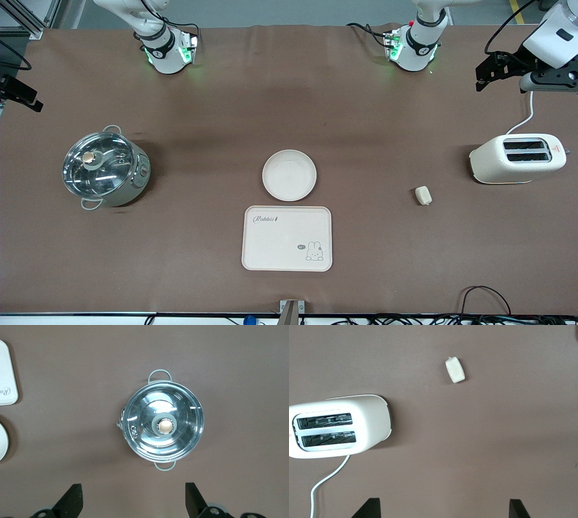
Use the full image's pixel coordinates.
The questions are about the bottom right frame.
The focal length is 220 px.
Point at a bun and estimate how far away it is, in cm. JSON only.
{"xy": [455, 369], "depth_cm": 57.9}
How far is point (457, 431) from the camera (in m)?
0.642
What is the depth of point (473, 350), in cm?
59.7
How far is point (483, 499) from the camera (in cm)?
68.1
